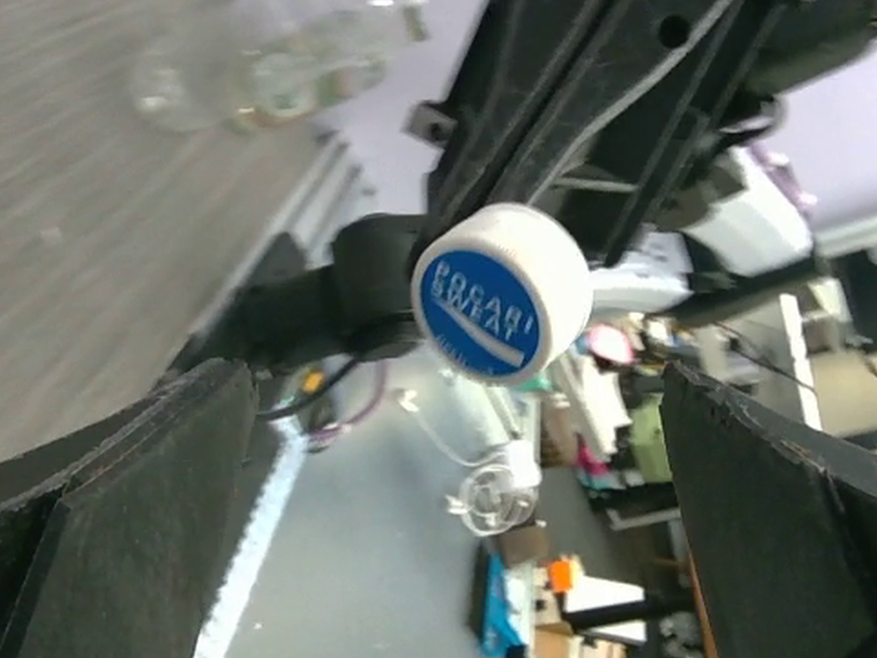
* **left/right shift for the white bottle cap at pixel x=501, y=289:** 9 mm right
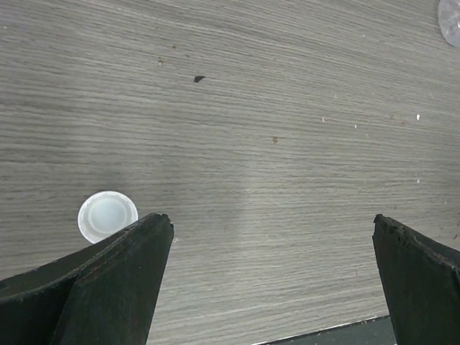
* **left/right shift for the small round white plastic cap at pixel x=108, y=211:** 91 mm left
